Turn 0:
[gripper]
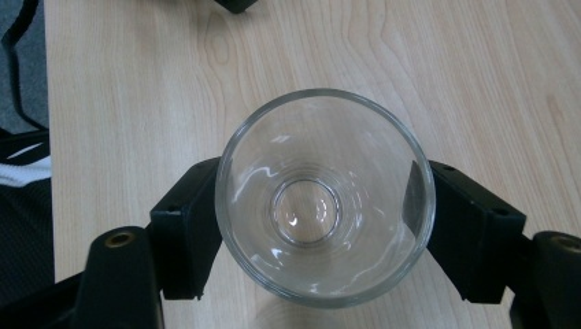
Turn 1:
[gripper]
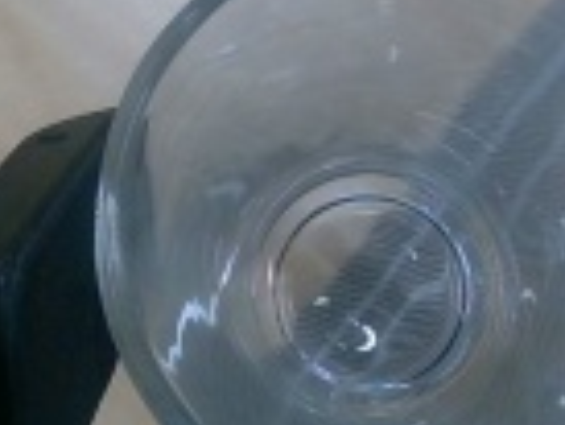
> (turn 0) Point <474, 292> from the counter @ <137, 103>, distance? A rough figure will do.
around 0.21 meters
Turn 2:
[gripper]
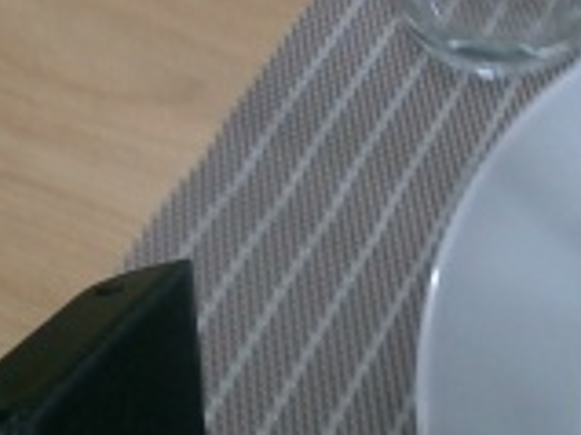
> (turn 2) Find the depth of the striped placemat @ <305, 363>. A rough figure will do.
around 0.18 meters
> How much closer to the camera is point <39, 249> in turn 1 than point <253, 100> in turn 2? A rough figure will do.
0.14 meters
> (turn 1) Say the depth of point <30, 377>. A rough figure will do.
around 0.08 meters
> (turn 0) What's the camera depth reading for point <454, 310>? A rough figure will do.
around 0.18 meters
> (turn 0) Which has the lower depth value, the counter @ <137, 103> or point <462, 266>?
point <462, 266>
